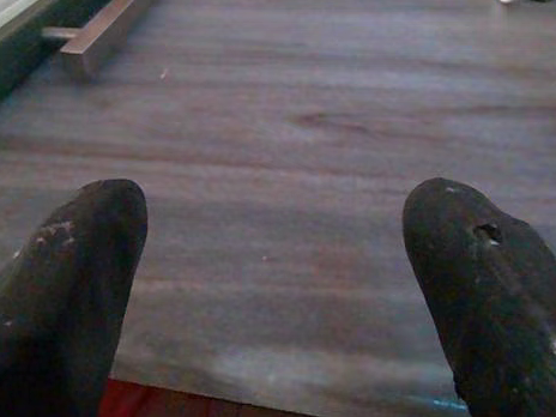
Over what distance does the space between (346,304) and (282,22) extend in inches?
7.87

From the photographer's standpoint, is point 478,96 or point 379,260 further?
point 478,96

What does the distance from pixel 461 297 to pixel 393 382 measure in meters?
0.06

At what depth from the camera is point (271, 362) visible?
0.13 meters

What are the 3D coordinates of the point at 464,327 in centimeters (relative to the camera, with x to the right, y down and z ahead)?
(2.8, 1.8, 7.7)

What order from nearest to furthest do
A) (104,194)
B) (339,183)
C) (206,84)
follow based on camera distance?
(104,194) < (339,183) < (206,84)

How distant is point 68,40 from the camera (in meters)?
0.22

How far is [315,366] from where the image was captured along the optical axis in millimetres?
129

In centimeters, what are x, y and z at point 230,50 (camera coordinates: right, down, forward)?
(-2.4, -8.2, 25.1)

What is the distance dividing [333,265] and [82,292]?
0.10 meters

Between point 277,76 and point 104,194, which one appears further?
point 277,76

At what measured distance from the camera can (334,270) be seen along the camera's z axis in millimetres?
151

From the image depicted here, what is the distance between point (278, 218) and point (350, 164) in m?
0.04

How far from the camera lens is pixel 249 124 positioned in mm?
204

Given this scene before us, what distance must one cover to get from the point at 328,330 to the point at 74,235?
83mm

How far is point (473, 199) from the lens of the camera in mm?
90

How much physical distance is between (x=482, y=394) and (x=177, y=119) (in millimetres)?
159

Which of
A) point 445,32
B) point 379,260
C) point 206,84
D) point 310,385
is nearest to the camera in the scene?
point 310,385

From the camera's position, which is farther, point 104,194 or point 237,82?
point 237,82

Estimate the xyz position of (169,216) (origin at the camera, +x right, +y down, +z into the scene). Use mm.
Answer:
(-36, 3, 160)

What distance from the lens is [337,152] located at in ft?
0.64

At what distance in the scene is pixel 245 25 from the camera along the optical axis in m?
0.28

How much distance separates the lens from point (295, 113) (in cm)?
21.2
